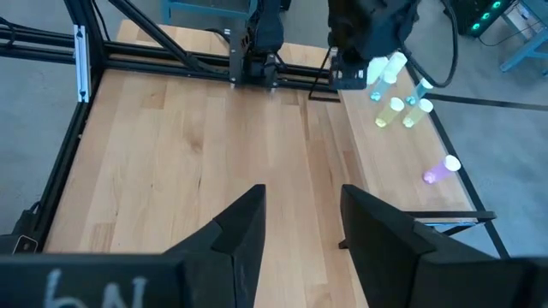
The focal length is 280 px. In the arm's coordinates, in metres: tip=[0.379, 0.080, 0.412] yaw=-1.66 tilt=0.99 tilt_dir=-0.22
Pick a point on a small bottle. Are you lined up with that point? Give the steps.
Small bottle: pixel (395, 107)
Going straight down, the gripper lands: below the image
Error right in the image ≈ 0.257 m
Error up in the image ≈ 0.305 m
Image right, in the arm's axes = (cos(yaw), sin(yaw)) = (cos(-1.66), sin(-1.66)) = (-0.089, -0.996)
Image up, in the arm's axes = (-sin(yaw), cos(yaw)) = (0.996, -0.089)
Move = error right × image right + error up × image up = 0.257 × (-0.089, -0.996) + 0.305 × (0.996, -0.089) = (0.281, -0.283) m
Goal = tip + move = (0.379, 0.080) + (0.281, -0.283) = (0.660, -0.203) m
Length of the move = √(0.281² + (-0.283)²) = 0.399 m
Lined up (within 0.02 m)? 0.399 ≥ 0.02, so no
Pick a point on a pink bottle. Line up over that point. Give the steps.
Pink bottle: pixel (449, 166)
Going straight down, the gripper lands: below the image
Error right in the image ≈ 0.330 m
Error up in the image ≈ 0.193 m
Image right, in the arm's axes = (cos(yaw), sin(yaw)) = (cos(-1.66), sin(-1.66)) = (-0.089, -0.996)
Image up, in the arm's axes = (-sin(yaw), cos(yaw)) = (0.996, -0.089)
Move = error right × image right + error up × image up = 0.330 × (-0.089, -0.996) + 0.193 × (0.996, -0.089) = (0.163, -0.346) m
Goal = tip + move = (0.379, 0.080) + (0.163, -0.346) = (0.542, -0.266) m
Length of the move = √(0.163² + (-0.346)²) = 0.382 m
Lined up before moving (within 0.02 m)? 0.382 ≥ 0.02, so no
